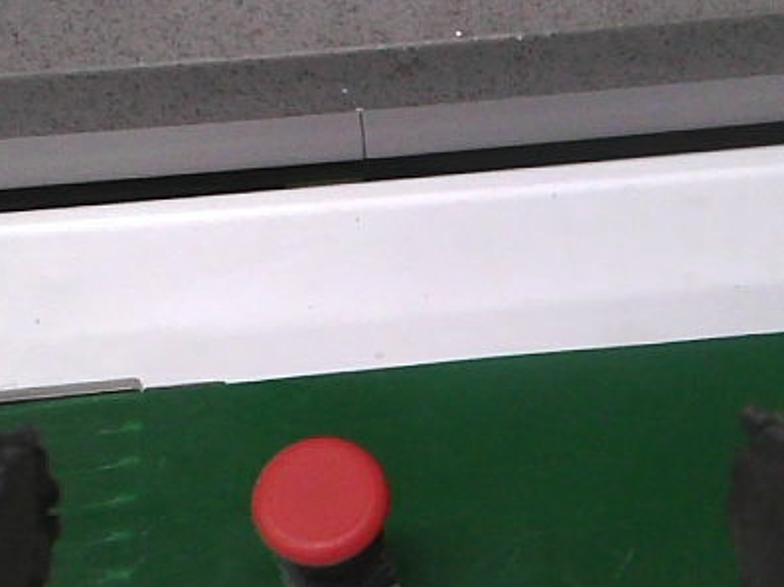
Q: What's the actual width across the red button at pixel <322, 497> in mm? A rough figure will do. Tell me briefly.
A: Edge to edge, the red button at pixel <322, 497> spans 38 mm.
